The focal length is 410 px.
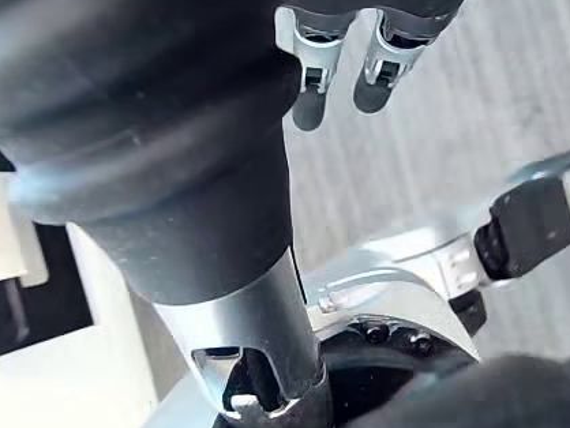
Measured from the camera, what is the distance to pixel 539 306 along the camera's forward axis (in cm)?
59.6

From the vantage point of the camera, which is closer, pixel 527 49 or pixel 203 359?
pixel 203 359

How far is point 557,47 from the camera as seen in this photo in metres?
0.553

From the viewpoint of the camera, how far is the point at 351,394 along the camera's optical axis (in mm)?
108

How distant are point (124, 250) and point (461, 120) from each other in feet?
2.167

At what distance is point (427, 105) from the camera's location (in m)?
0.667

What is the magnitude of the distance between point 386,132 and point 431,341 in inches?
23.50

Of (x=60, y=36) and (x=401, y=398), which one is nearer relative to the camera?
(x=60, y=36)

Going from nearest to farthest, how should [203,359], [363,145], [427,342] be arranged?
1. [203,359]
2. [427,342]
3. [363,145]

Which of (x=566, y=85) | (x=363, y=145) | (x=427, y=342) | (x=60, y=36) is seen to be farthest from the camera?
(x=363, y=145)

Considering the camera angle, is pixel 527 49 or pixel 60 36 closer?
pixel 60 36

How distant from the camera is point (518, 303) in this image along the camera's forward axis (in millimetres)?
613

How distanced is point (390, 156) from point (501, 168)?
173 mm

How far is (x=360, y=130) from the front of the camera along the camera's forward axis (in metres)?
0.736

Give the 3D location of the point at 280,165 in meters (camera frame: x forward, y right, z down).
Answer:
(0.072, -0.001, -0.008)

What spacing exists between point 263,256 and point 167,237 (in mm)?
18

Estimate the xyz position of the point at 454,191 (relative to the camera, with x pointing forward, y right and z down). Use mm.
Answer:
(653, 265, -35)

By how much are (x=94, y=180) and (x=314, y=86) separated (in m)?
0.147

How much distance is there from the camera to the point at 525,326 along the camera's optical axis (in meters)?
0.610

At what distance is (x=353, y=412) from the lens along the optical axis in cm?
10.7

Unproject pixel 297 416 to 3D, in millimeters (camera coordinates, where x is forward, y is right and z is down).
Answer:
(84, 3, 42)

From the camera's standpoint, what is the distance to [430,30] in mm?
132
